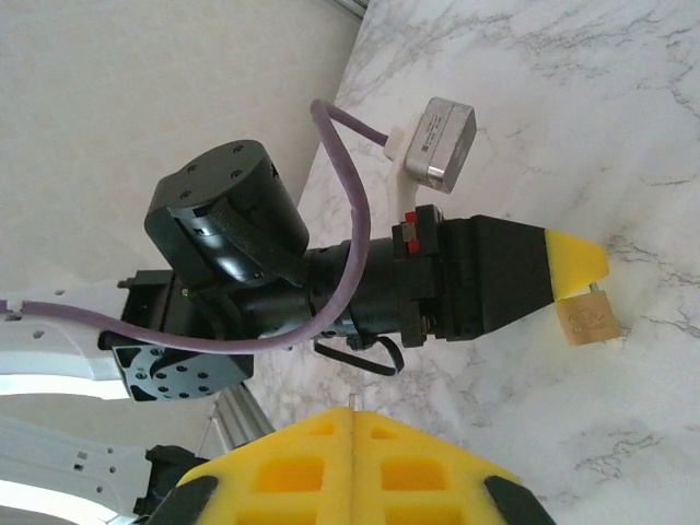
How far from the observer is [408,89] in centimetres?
50.4

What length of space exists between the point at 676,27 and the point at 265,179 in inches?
9.61

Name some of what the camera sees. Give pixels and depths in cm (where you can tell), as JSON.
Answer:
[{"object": "brass-gold padlock", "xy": [587, 319], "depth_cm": 22.0}, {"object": "thin cables", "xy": [337, 162]}]

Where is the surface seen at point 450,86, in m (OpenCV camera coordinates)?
(0.100, -0.178, 0.426)

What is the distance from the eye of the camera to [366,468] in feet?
0.218

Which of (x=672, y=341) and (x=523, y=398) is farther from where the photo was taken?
(x=523, y=398)

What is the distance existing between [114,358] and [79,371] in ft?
0.079

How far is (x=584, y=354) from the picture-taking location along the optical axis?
0.742 ft

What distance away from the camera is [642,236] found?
219mm

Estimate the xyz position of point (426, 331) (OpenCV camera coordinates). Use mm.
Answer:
(36, 31, 204)

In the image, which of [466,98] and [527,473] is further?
[466,98]

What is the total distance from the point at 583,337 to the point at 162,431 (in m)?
0.726

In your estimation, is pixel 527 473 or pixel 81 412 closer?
pixel 527 473

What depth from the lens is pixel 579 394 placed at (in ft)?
0.728

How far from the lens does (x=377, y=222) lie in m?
0.466

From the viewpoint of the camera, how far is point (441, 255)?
214 millimetres

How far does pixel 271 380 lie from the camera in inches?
22.93

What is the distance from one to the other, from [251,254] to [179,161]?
57.6 cm
